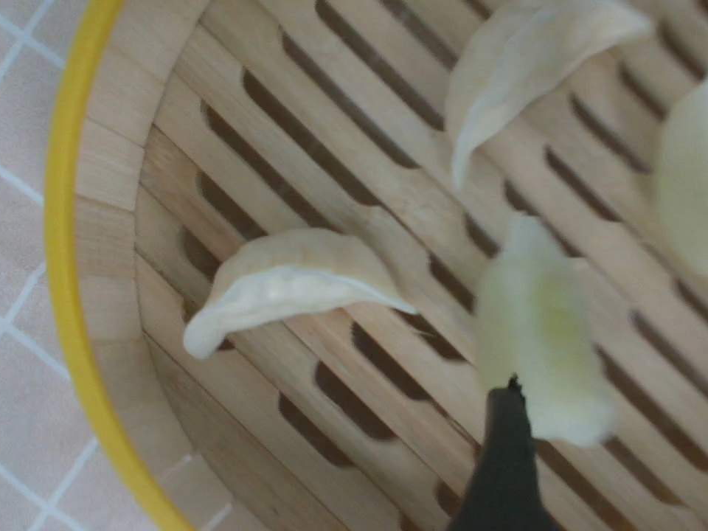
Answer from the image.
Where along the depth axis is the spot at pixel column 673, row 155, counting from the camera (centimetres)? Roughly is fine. Around 19 centimetres
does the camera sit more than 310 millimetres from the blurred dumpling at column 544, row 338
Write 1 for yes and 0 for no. 0
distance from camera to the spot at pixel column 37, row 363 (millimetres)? Around 242 millimetres
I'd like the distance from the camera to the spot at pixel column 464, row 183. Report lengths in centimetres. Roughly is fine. Around 20 centimetres
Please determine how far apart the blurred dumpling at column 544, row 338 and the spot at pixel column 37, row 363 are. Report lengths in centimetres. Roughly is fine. Around 17 centimetres
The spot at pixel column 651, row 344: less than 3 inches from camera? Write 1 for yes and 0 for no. 0
